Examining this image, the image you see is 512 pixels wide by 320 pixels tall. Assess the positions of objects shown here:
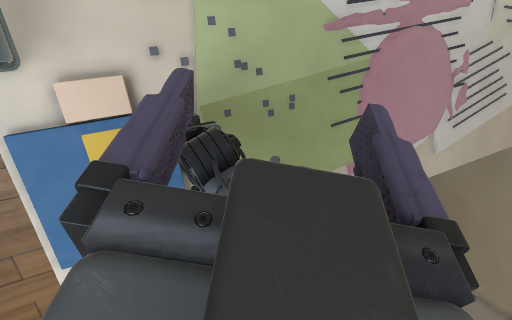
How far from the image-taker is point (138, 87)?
530mm

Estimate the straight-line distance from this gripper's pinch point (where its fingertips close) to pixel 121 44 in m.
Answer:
0.47

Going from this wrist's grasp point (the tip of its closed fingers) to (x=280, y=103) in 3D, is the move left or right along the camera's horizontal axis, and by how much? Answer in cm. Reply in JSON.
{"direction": "right", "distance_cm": 4.8}

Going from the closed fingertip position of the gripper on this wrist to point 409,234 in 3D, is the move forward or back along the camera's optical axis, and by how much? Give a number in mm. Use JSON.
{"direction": "back", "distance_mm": 79}

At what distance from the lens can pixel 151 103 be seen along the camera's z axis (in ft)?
0.38

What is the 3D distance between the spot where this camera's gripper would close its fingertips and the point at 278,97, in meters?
0.52

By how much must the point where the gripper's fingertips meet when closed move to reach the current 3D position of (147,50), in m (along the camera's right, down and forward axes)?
(-0.220, -0.180, 0.364)

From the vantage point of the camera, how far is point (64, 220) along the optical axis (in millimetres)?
74

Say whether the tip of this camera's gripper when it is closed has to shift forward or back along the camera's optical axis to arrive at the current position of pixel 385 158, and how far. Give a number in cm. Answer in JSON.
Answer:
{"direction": "back", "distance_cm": 3.9}

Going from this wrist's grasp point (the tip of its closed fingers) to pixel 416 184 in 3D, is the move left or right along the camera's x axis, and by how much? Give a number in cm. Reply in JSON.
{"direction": "right", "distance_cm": 5.0}

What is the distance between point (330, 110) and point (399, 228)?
68.6 cm

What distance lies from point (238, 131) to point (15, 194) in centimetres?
110.1

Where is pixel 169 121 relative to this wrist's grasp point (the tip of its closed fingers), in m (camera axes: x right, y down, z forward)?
(-0.048, 0.014, -0.044)

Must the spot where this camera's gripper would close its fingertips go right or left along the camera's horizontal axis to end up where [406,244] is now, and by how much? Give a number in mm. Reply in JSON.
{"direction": "right", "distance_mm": 29}

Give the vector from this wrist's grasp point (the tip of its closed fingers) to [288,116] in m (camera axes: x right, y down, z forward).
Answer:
(0.069, -0.079, 0.524)

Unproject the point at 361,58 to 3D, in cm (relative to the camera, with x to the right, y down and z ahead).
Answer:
(28.1, -27.1, 72.3)

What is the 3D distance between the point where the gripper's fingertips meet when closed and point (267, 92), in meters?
0.50

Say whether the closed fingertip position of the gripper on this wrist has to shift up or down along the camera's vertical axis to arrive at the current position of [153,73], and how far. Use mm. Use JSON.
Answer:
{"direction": "up", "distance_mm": 141}

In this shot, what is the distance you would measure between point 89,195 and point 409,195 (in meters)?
0.11

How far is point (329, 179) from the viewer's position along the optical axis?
0.06 m
